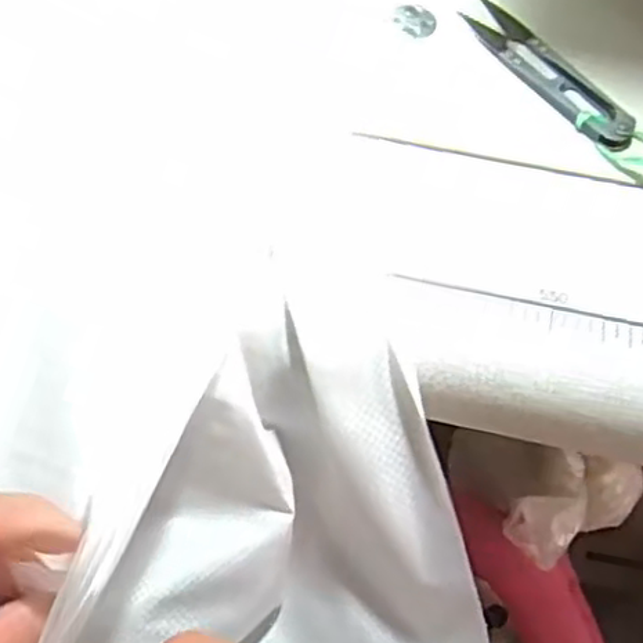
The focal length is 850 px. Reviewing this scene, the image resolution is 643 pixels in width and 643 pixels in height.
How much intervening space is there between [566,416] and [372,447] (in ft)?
0.244

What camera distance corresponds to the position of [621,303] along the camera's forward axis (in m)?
0.329

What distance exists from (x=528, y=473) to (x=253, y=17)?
29.1 cm

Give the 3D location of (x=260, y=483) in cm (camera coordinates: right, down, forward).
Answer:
(-2.4, 6.4, 33.8)

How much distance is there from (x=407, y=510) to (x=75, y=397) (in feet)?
0.433

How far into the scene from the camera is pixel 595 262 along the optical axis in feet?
1.110

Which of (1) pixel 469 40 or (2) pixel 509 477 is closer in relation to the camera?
(1) pixel 469 40

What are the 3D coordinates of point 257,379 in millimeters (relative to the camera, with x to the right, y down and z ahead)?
(-25, 23, 330)

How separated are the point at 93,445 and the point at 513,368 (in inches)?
6.17

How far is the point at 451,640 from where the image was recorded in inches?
13.45

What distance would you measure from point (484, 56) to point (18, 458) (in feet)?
0.865

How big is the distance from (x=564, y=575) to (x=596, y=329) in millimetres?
251

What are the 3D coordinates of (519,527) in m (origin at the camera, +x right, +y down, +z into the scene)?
(0.111, 0.115, 0.482)

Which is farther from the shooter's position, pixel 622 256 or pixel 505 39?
pixel 505 39

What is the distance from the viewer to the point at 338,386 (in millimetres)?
320

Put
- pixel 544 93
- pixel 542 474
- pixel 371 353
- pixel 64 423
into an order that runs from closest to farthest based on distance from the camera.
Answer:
pixel 64 423, pixel 371 353, pixel 544 93, pixel 542 474

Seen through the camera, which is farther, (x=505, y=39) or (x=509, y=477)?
(x=509, y=477)

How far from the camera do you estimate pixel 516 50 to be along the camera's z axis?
387 millimetres

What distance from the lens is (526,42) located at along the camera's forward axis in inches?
15.31

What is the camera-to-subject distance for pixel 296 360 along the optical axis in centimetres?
32.2

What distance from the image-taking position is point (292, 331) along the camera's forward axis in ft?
1.049

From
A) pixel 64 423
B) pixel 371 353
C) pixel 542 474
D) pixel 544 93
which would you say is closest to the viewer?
pixel 64 423

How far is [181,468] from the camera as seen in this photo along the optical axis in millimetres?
346
